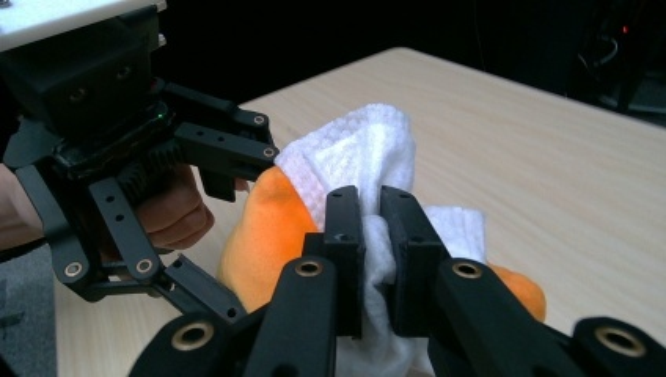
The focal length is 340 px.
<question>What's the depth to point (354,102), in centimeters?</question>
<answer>about 49.3 centimeters</answer>
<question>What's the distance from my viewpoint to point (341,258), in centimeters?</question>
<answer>about 7.4 centimeters</answer>
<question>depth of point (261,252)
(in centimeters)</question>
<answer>about 11.3 centimeters</answer>
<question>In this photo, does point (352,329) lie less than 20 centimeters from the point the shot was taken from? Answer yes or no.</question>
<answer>yes</answer>
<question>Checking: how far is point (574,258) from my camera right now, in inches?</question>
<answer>about 10.4 inches</answer>
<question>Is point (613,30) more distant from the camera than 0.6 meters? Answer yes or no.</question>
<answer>yes</answer>
